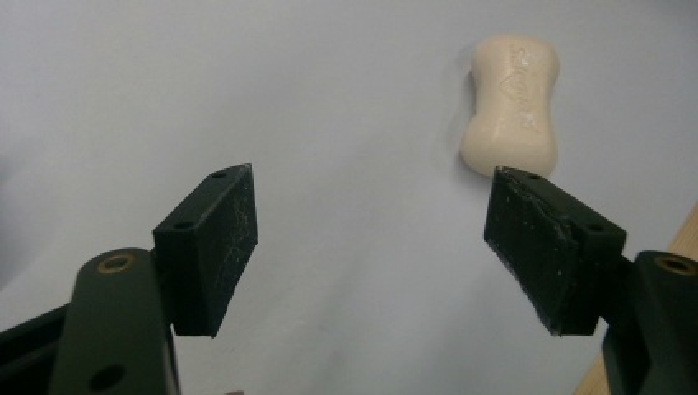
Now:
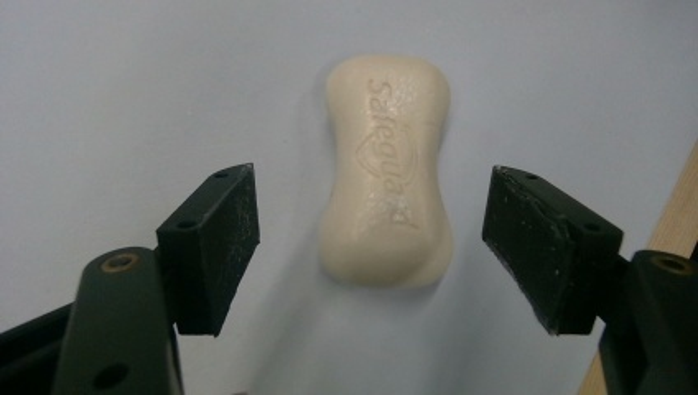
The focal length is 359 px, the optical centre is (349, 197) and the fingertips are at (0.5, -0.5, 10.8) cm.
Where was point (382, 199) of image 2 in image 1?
[516, 113]
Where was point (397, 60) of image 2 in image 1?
[528, 37]
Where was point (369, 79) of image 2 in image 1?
[511, 44]
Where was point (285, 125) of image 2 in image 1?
[435, 77]
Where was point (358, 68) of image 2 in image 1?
[499, 39]
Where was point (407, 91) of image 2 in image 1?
[535, 54]
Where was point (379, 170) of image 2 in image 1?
[515, 96]
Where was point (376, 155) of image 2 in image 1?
[513, 88]
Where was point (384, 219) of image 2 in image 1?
[517, 124]
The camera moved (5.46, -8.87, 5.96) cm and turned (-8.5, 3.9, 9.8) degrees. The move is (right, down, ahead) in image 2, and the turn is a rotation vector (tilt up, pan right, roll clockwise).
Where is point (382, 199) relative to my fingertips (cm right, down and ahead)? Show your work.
In image 1: (516, 113)
Lens distortion: small
Without the rotation = (516, 113) rotated by (8.5, -3.9, -9.8) degrees = (474, 31)
Parallax in y = 31 - 199 = -168 px
Pixels from centre = 31 - 197 = -166 px
Depth = (focal length * move down - pixels from centre * move ahead) / parallax = (359 * (-8.87) - (-166) * 5.96) / (-168) = (-3184.33 - (-989.36)) / (-168) = -2194.97 / (-168) = 13.1 cm
Right of the camera = (x - centre x) * depth / focal length = (382 - 349) * 13.1 / 359 = 1.2 cm
Down from the camera = (y - centre y) * depth / focal length = (199 - 197) * 13.1 / 359 = 0.1 cm
Offset = (right, down, depth) - fingertips = (1.2, 0.1, 13.1) - (0.5, -0.5, 10.8) = (0.7, 0.6, 2.3) cm
Between the fingers? no
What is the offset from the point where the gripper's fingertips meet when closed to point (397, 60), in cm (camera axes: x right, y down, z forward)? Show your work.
In image 1: (528, 37)
Lens distortion: small
Without the rotation = (528, 37) rotated by (8.5, -3.9, -9.8) degrees = (477, -54)
Parallax in y = -54 - 60 = -114 px
Pixels from centre = -54 - 197 = -251 px
Depth = (focal length * move down - pixels from centre * move ahead) / parallax = (359 * (-8.87) - (-251) * 5.96) / (-114) = (-3184.33 - (-1495.96)) / (-114) = -1688.37 / (-114) = 14.8 cm
Right of the camera = (x - centre x) * depth / focal length = (397 - 349) * 14.8 / 359 = 2.0 cm
Down from the camera = (y - centre y) * depth / focal length = (60 - 197) * 14.8 / 359 = -5.6 cm
Offset = (right, down, depth) - fingertips = (2.0, -5.6, 14.8) - (0.5, -0.5, 10.8) = (1.5, -5.1, 4.0) cm
Between the fingers? no
